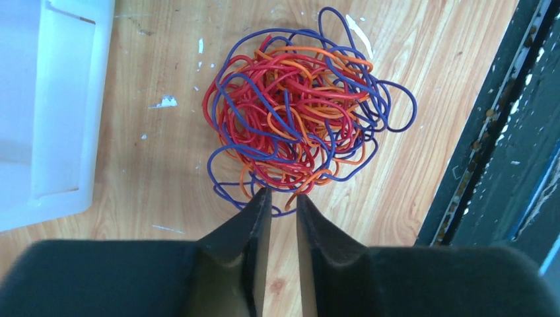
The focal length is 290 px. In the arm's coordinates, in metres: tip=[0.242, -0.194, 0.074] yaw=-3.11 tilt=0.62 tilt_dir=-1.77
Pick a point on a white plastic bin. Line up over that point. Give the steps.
White plastic bin: at (55, 31)
Spot straight below the gripper: (279, 185)
Offset right in the picture ≈ -0.104 m
Offset up in the picture ≈ 0.079 m
Picture right, in the arm's axes = (cos(yaw), sin(yaw)) = (cos(-3.11), sin(-3.11)) = (-1.000, -0.032)
Picture up, in the arm's axes = (-sin(yaw), cos(yaw)) = (0.032, -1.000)
Move = offset right · picture right + offset up · picture up = -0.104 · (-1.000, -0.032) + 0.079 · (0.032, -1.000) = (0.107, -0.076) m
Target = tip + move = (0.242, -0.194) + (0.107, -0.076) = (0.349, -0.270) m
Distance to move = √(0.107² + (-0.076)²) = 0.131 m
Lined up to begin with (within 0.02 m)? 0.131 ≥ 0.02, so no
